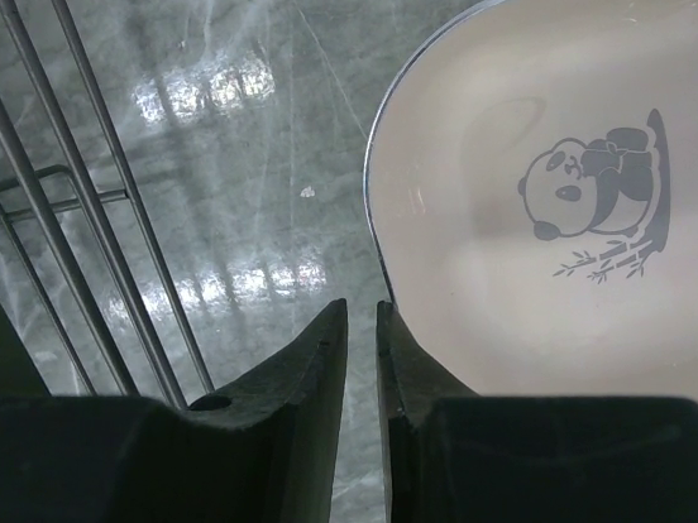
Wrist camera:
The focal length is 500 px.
### Q: how far are the fingertips from the pale panda plate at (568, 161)?
about 83 millimeters

